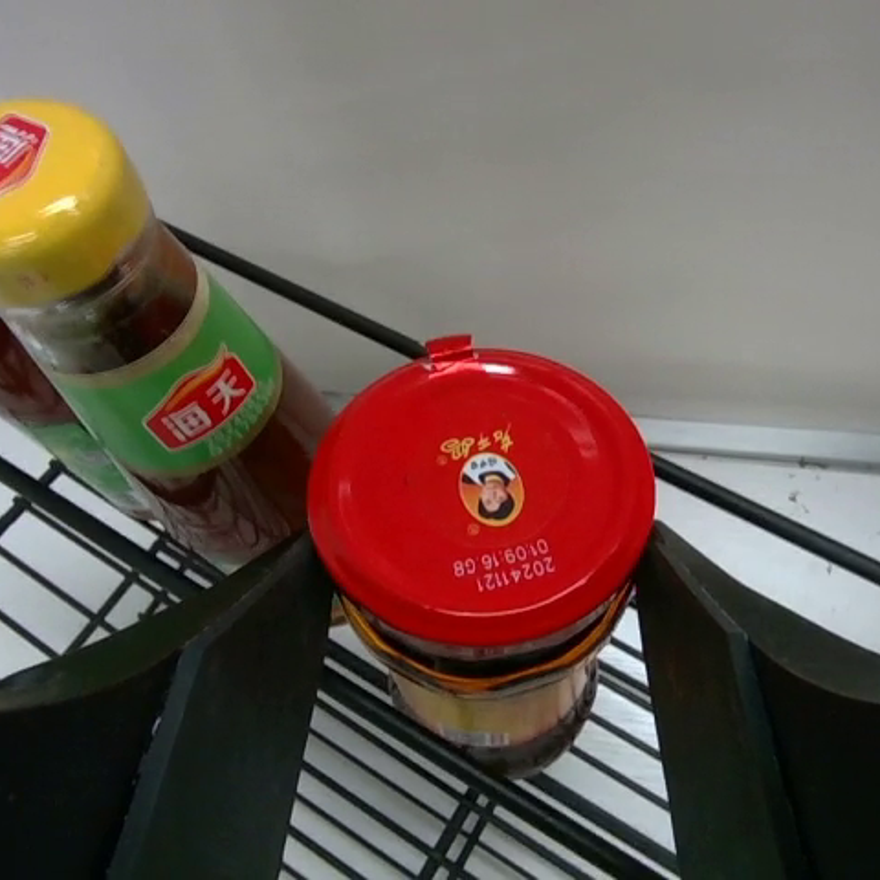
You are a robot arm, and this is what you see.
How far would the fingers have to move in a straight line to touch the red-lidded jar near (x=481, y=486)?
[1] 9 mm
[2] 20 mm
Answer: [2] 20 mm
